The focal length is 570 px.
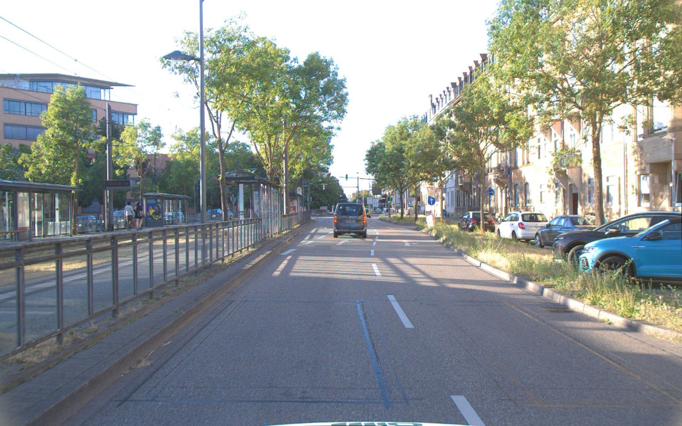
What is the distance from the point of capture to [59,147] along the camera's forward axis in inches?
1236

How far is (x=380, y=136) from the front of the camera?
69.7m

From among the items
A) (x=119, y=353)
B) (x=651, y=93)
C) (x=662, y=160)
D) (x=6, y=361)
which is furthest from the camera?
(x=662, y=160)

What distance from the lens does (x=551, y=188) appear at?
44.8 m

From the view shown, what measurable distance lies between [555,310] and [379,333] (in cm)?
357

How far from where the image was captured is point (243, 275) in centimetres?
1258

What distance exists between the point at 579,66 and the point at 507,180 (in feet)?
133

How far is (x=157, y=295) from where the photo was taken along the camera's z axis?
8.32 m

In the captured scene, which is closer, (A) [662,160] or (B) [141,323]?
(B) [141,323]

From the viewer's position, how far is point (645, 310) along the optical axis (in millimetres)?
8235

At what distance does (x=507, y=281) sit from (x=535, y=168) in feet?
124

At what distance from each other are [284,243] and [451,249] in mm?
6917

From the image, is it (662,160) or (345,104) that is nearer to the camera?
(662,160)

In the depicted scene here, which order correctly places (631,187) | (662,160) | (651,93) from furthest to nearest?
(631,187), (662,160), (651,93)

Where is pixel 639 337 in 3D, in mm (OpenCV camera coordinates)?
(3626, 1511, 7096)

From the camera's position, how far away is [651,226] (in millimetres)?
12774

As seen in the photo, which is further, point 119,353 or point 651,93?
point 651,93

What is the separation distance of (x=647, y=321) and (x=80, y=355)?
6.88 metres

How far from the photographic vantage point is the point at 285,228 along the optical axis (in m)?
32.9

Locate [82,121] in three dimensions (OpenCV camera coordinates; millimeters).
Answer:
(-14746, -4700, 32092)

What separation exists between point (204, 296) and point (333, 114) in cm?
2548

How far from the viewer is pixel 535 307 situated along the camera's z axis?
9381mm

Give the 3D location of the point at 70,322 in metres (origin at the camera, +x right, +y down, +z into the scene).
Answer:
(-2.69, 1.05, 5.60)
